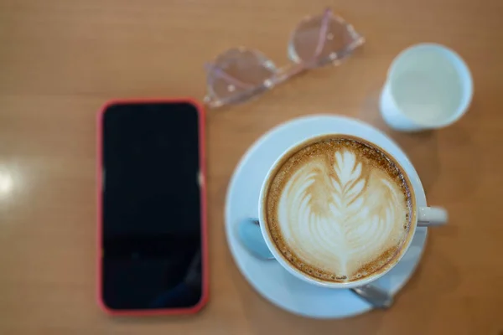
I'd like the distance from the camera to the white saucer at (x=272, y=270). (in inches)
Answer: Roughly 19.4 in.
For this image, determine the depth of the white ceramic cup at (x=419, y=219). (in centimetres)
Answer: I'd estimate 43.9 cm.
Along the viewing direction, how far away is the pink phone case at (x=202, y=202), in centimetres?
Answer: 51.3 cm, roughly.
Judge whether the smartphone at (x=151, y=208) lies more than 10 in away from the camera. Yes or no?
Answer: yes
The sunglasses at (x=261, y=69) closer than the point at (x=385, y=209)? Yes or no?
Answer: no
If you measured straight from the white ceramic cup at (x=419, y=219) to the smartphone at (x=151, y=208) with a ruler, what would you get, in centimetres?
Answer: It comes to 19.7 cm.
